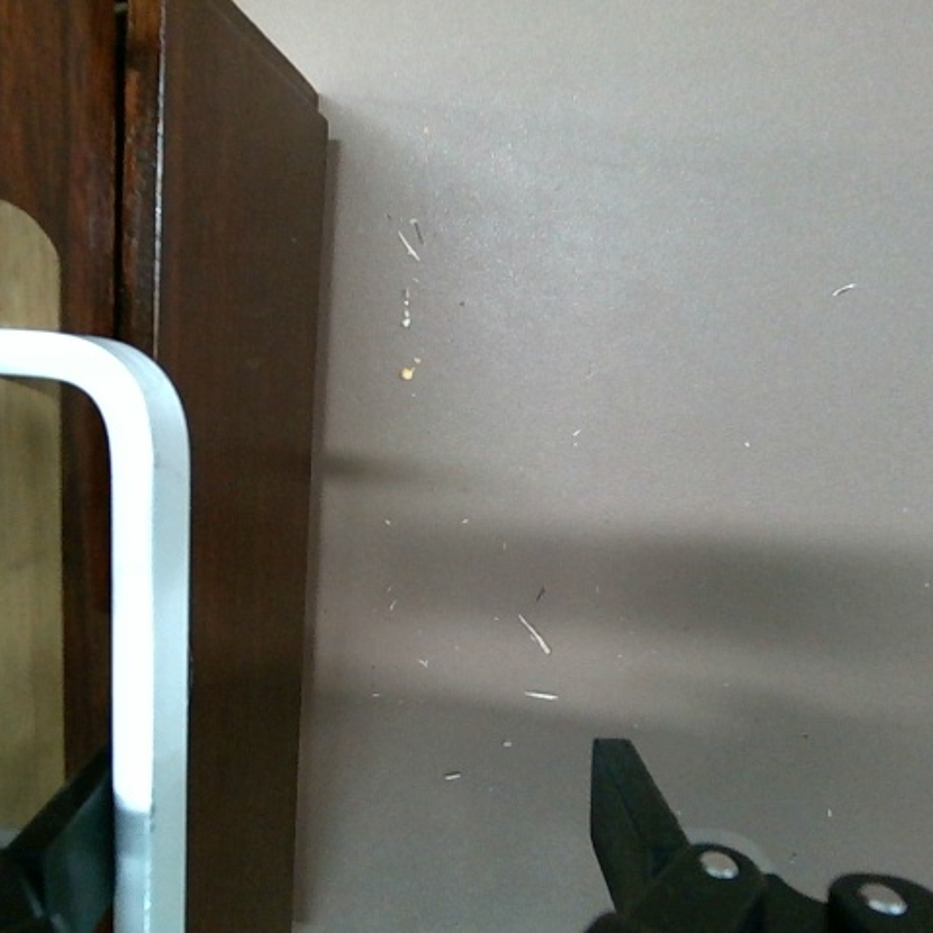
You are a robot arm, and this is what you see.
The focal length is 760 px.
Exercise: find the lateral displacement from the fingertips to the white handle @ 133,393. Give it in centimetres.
3.3 cm to the left
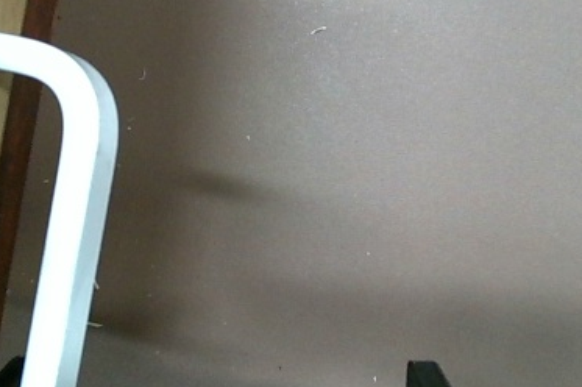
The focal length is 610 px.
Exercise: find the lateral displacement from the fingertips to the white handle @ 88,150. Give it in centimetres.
2.3 cm to the left
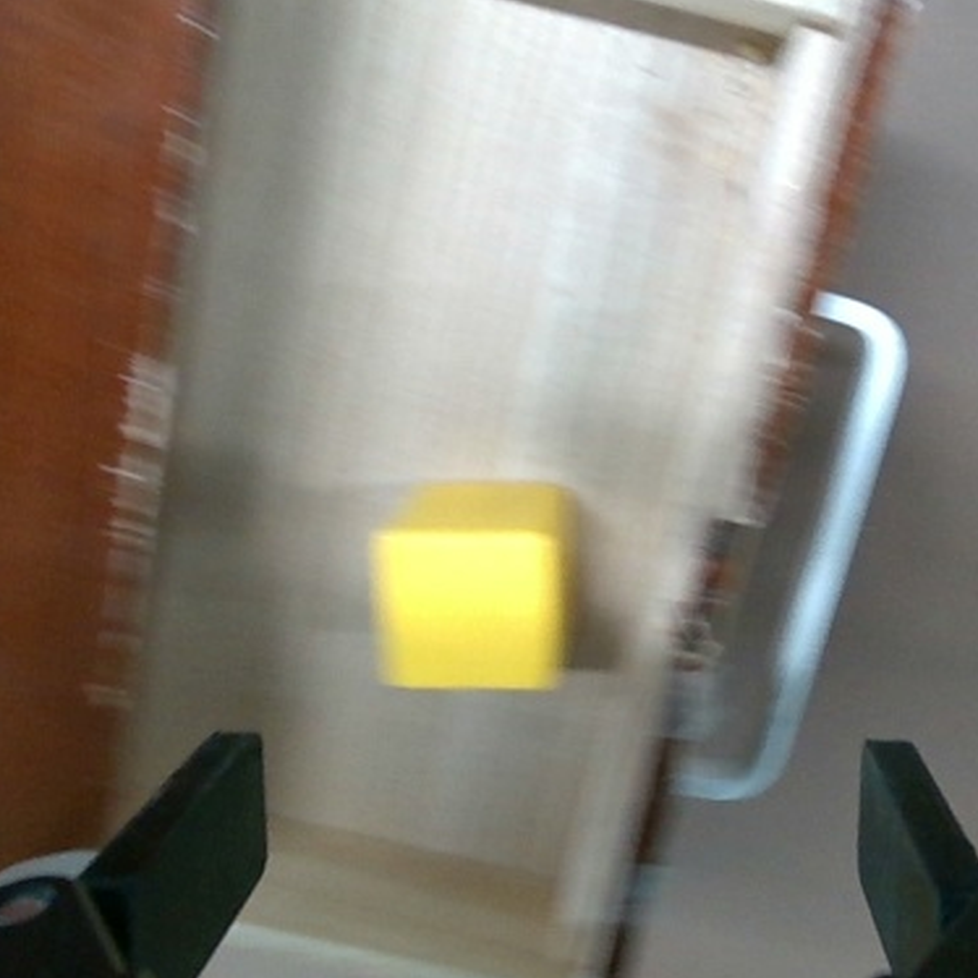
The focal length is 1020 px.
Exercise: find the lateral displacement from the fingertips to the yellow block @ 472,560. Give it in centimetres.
3.5 cm to the left
